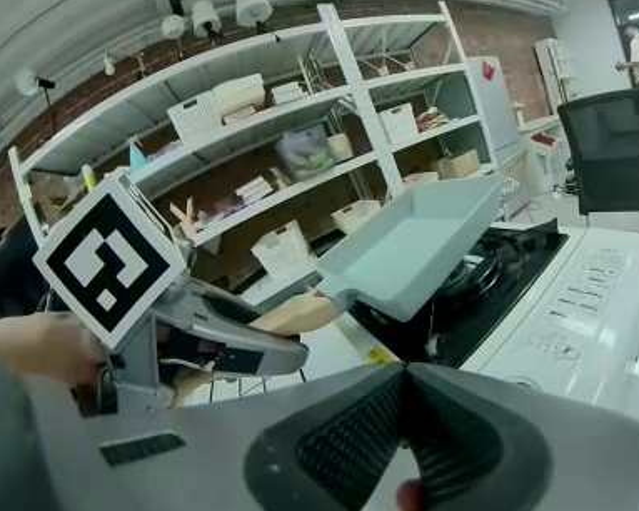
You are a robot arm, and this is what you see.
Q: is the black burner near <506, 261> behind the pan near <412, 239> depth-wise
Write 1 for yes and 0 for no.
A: 0
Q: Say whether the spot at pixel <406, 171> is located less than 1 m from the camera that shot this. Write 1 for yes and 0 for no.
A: 0
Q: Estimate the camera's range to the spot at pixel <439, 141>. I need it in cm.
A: Around 212.6 cm.
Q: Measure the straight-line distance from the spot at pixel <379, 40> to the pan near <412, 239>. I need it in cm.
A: I'd say 210.4 cm.
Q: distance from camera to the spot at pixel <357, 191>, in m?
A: 2.086 m, roughly.
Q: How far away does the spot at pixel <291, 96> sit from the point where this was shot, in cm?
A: 125.5 cm from the camera.
